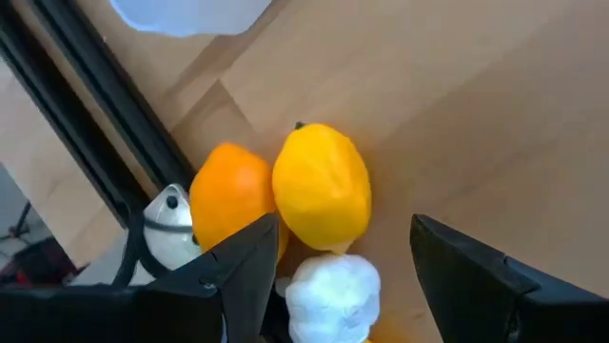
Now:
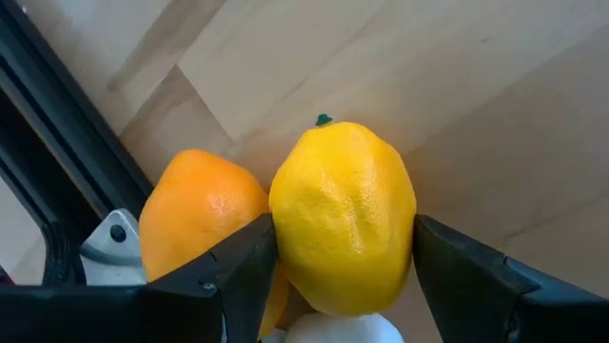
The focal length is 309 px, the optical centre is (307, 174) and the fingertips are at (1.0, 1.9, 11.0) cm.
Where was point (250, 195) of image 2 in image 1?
[263, 178]
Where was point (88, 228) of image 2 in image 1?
[148, 198]
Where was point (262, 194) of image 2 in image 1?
[269, 176]
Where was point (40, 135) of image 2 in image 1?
[115, 134]
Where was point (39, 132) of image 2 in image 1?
[116, 132]
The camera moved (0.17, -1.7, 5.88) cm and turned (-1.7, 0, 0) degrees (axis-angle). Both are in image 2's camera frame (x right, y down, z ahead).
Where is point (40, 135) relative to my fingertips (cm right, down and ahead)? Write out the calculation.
Same point in image 1: (115, 134)
Lens distortion: small
With the camera's turn undone = (115, 134) rotated by (1.7, 0, 0) degrees = (114, 125)
Disparity in x = 114 − 40 = 74 px
Pixels from centre = 114 − 307 = -193 px
Depth = (focal length × move right − pixels from centre × move ahead) / disparity = (309 × 0.17 − (-193) × 5.88) / 74 = (52.53 − (-1134.84)) / 74 = 1187.37 / 74 = 16.0 cm
Right of the camera ≈ -14.0 cm
Down from the camera ≈ -2.0 cm
Offset = (right, down, depth) − fingertips = (-14.0, -2.0, 16.0) − (1.0, 1.9, 11.0) = (-15.0, -3.9, 5.0) cm
Would closing now pinch that exact spot? no
